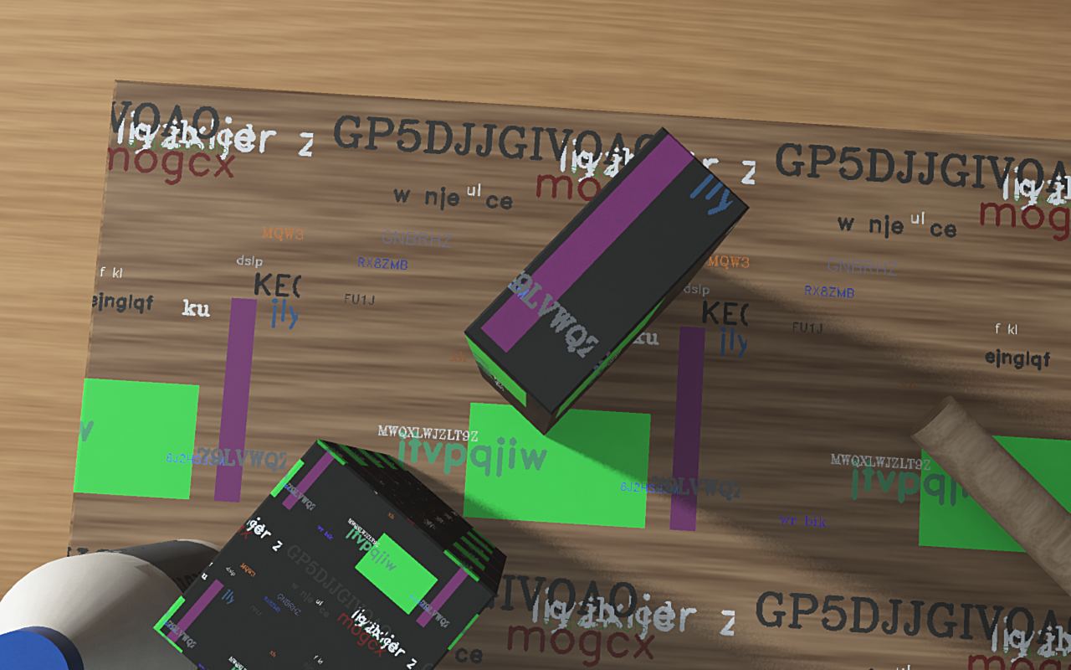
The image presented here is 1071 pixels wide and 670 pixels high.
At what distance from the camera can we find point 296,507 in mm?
382

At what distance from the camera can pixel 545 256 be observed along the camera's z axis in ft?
1.378

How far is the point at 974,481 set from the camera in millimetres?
569

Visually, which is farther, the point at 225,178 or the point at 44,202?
the point at 44,202

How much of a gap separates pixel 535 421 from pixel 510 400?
2.3cm

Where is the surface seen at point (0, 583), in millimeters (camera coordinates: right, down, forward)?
(-491, 227, 1241)

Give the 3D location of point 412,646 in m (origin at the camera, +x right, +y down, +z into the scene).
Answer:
(-0.034, 0.087, 0.378)

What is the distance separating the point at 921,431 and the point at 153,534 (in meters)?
0.332

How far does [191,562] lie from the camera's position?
514 mm

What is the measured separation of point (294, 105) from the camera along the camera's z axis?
607mm

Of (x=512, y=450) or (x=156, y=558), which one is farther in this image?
(x=512, y=450)

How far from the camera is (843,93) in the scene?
129.7cm

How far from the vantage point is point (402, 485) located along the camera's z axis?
19.00 inches

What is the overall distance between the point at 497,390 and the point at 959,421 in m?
0.196

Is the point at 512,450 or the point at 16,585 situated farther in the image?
the point at 512,450

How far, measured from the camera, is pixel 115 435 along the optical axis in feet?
1.936

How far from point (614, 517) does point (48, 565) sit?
24.0cm
